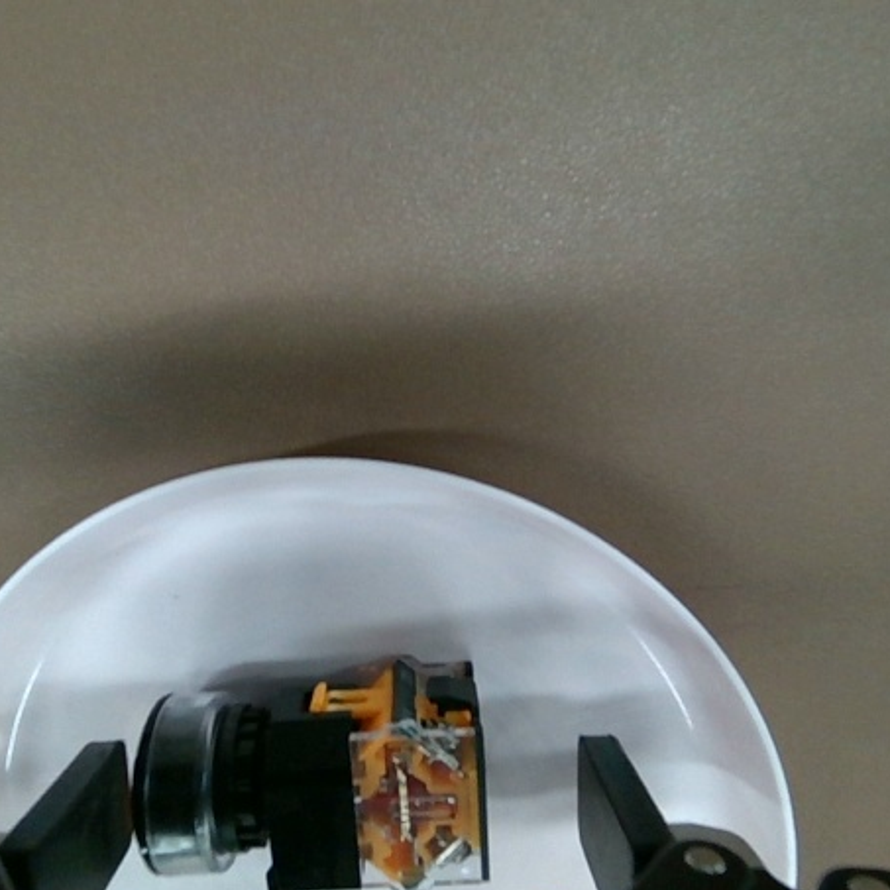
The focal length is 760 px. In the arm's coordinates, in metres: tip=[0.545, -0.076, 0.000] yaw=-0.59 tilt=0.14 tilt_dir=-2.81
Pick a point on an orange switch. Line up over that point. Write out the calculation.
Orange switch: pixel (340, 777)
Spot straight below the gripper: (353, 751)
Gap right in the picture: about 0.000 m
Gap up in the picture: about 0.007 m (measured parallel to the ground, though from here the point appears below the landing spot)
Picture right, in the arm's axes = (cos(yaw), sin(yaw)) = (cos(-0.59), sin(-0.59)) = (0.831, -0.556)
Picture up, in the arm's axes = (-sin(yaw), cos(yaw)) = (0.556, 0.831)
Move = gap right * picture right + gap up * picture up = 0.000 * (0.831, -0.556) + 0.007 * (0.556, 0.831) = (0.004, 0.006) m
Goal = tip + move = (0.545, -0.076) + (0.004, 0.006) = (0.549, -0.070) m
Length of the move = sqrt(0.004^2 + 0.006^2) = 0.007 m
Lined up already (within 0.02 m)? 0.007 < 0.02, so yes
